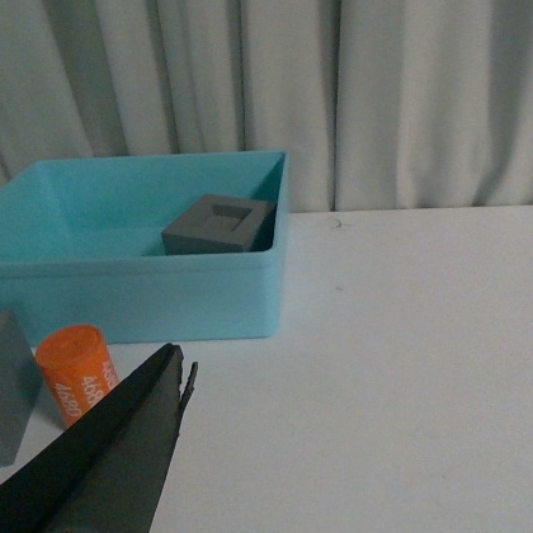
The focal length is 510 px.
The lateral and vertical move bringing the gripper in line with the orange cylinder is 18.6 cm to the left and 18.3 cm down.
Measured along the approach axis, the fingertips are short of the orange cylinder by 18.6 cm.
